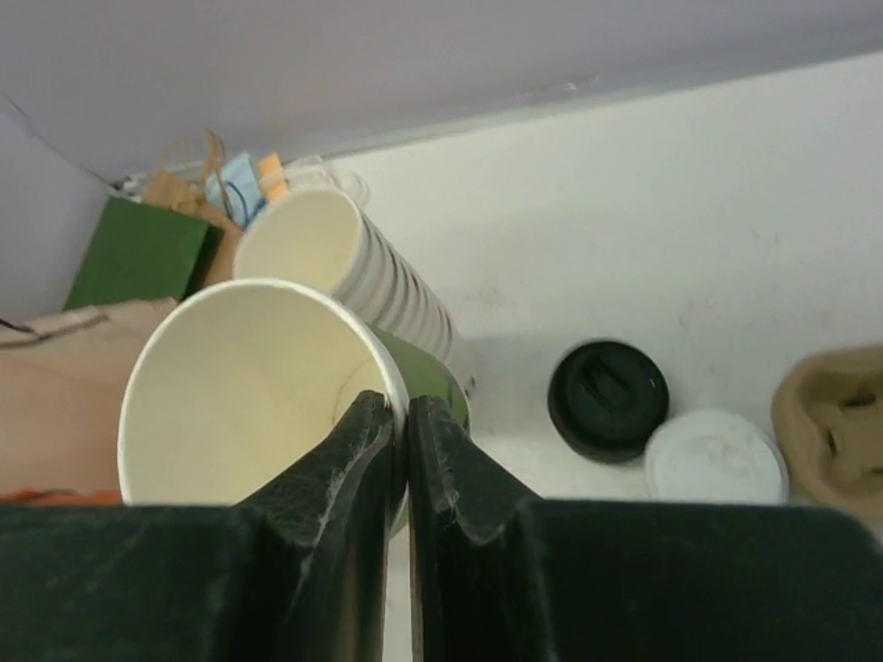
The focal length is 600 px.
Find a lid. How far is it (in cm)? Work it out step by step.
Pixel: (607, 386)
Endpoints: (572, 449), (639, 351)
Apparent size = √((639 − 572)² + (449 − 351)²) = 119 px
True size ≈ 8.9 cm
Depth = focal length × true size ÷ apparent size = 600 × 8.9 ÷ 119 = 44.9 cm
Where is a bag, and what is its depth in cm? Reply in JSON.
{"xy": [169, 193], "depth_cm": 75.3}
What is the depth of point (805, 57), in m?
0.55
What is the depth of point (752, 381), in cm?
46.8
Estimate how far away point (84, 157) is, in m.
0.85
